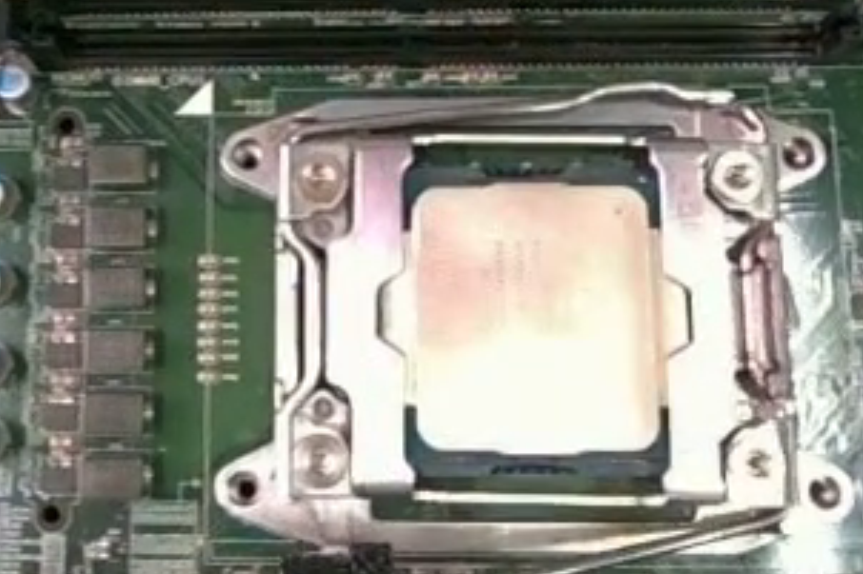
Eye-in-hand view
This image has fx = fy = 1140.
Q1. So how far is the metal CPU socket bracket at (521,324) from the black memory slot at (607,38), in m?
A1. 0.052

